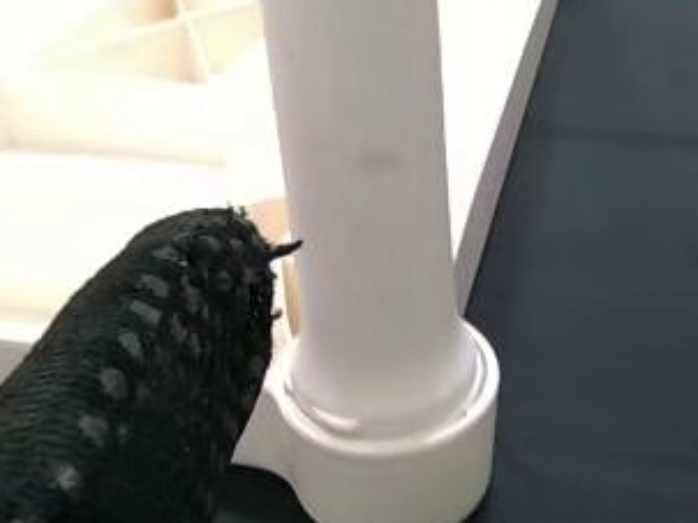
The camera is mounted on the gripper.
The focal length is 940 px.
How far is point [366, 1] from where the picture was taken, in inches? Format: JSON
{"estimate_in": 6.5}
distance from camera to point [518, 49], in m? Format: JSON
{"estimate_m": 0.413}
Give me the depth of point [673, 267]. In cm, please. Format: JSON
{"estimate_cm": 32.4}
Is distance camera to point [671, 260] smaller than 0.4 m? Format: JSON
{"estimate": true}
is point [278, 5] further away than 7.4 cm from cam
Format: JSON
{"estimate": true}
